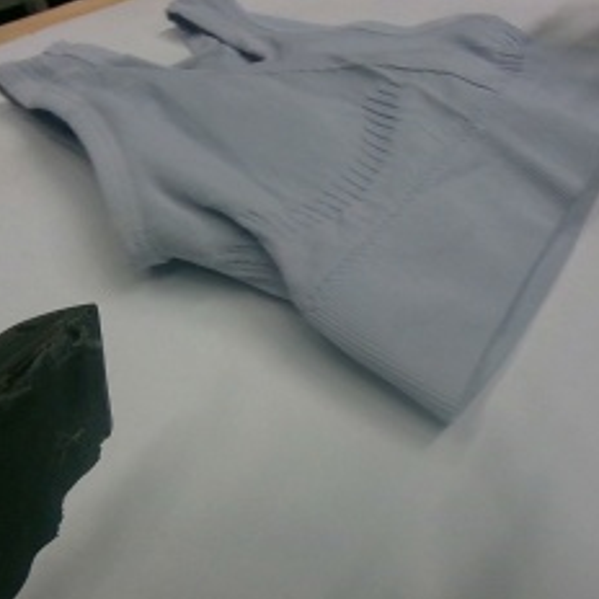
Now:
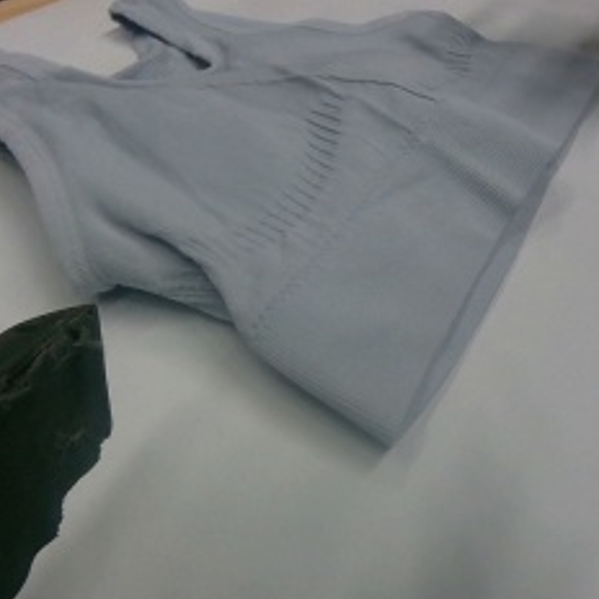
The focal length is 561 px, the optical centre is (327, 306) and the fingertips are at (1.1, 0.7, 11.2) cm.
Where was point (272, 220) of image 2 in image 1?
[329, 199]
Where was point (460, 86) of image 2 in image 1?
[513, 85]
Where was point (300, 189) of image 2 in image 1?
[356, 171]
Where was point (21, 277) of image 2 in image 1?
[77, 249]
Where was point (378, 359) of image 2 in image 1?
[436, 336]
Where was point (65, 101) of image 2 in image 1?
[127, 85]
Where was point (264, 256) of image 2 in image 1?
[321, 232]
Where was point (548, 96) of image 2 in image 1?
out of view
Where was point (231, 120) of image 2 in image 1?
[288, 104]
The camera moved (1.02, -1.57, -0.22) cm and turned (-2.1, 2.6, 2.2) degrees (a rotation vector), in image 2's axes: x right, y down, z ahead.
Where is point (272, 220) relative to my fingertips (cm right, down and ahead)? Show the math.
In image 1: (329, 199)
Lens distortion: small
With the camera's turn undone = (329, 199) rotated by (2.1, -2.6, -2.2) degrees = (299, 178)
Parallax in y = 178 - 220 = -42 px
Pixels from centre = 178 - 306 = -128 px
Depth = (focal length * move down - pixels from centre * move ahead) / parallax = (561 * (-1.57) - (-128) * (-0.22)) / (-42) = (-880.77 - 28.16) / (-42) = -908.93 / (-42) = 21.6 cm
Right of the camera = (x - centre x) * depth / focal length = (272 - 327) * 21.6 / 561 = -2.1 cm
Down from the camera = (y - centre y) * depth / focal length = (220 - 306) * 21.6 / 561 = -3.3 cm
From the fingertips = (right, down, depth) - fingertips = (-2.1, -3.3, 21.6) - (1.1, 0.7, 11.2) = (-3.2, -4.0, 10.4) cm
Between the fingers? no
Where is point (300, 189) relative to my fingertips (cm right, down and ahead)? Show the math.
In image 1: (356, 171)
Lens distortion: small
With the camera's turn undone = (356, 171) rotated by (2.1, -2.6, -2.2) degrees = (325, 149)
Parallax in y = 149 - 189 = -40 px
Pixels from centre = 149 - 306 = -157 px
Depth = (focal length * move down - pixels from centre * move ahead) / parallax = (561 * (-1.57) - (-157) * (-0.22)) / (-40) = (-880.77 - 34.54) / (-40) = -915.31 / (-40) = 22.9 cm
Right of the camera = (x - centre x) * depth / focal length = (300 - 327) * 22.9 / 561 = -1.1 cm
Down from the camera = (y - centre y) * depth / focal length = (189 - 306) * 22.9 / 561 = -4.8 cm
From the fingertips = (right, down, depth) - fingertips = (-1.1, -4.8, 22.9) - (1.1, 0.7, 11.2) = (-2.2, -5.5, 11.7) cm
Between the fingers? no
